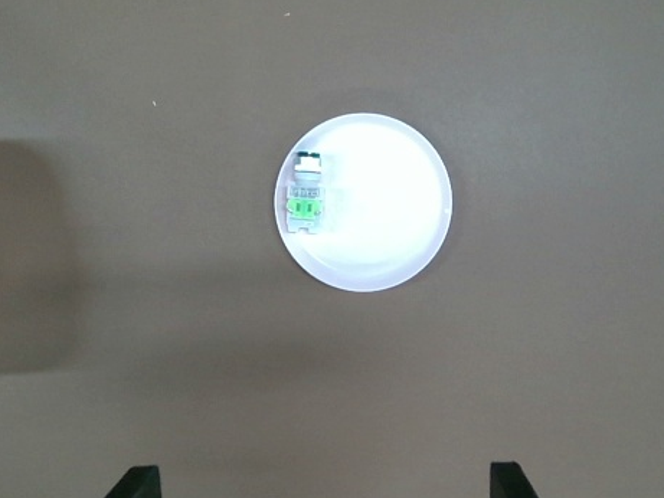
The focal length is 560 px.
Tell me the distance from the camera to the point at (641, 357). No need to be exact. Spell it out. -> Five hundred eighty-nine millimetres.
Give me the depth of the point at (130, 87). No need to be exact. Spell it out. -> Six hundred two millimetres.
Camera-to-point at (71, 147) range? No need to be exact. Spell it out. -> Six hundred thirteen millimetres.
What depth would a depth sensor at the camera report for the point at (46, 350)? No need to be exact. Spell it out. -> Six hundred thirty-eight millimetres.
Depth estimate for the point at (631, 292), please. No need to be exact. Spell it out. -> Five hundred eighty-three millimetres.
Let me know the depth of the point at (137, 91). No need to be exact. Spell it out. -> Six hundred two millimetres.
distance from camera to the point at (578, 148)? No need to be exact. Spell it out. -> Five hundred seventy-three millimetres.
